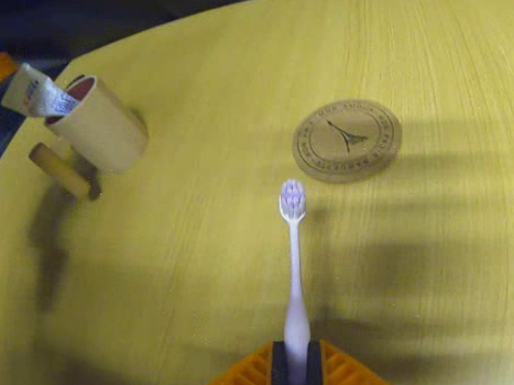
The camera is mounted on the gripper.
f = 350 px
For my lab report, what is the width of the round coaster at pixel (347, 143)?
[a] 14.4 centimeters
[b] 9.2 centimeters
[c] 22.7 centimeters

b

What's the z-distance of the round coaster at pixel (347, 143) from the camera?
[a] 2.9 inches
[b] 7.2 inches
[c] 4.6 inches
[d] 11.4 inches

d

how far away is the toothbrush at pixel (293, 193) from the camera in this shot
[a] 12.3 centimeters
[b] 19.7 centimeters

b

